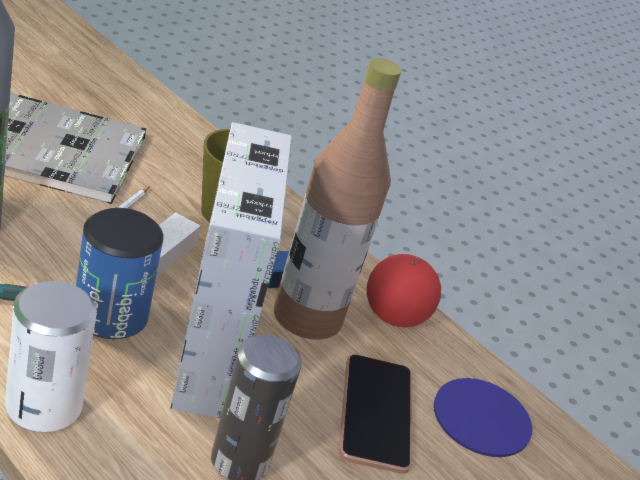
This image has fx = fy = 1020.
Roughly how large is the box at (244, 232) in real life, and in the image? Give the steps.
Actual size ≈ 26.6 cm
Edge pixels: (204, 414), (267, 130)
Apparent size = √((267 - 204)² + (414 - 130)²) = 291 px
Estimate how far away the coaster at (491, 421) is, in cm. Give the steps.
Actual size ≈ 10.1 cm
Edge pixels: (436, 394), (528, 440)
Apparent size = √((528 - 436)² + (440 - 394)²) = 103 px
Distance = focal length × actual size / apparent size = 1020 × 10.1 / 103 = 100.0 cm
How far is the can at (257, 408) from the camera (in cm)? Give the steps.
Actual size ≈ 5.1 cm
Edge pixels: (225, 400), (285, 416)
Apparent size = √((285 - 225)² + (416 - 400)²) = 62 px
Distance = focal length × actual size / apparent size = 1020 × 5.1 / 62 = 83.9 cm
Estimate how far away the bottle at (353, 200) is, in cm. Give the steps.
Actual size ≈ 7.4 cm
Edge pixels: (308, 186), (381, 210)
Apparent size = √((381 - 308)² + (210 - 186)²) = 77 px
Distance = focal length × actual size / apparent size = 1020 × 7.4 / 77 = 98.0 cm
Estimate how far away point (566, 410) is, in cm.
231.6
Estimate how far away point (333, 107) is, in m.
3.183
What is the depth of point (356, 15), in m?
3.786
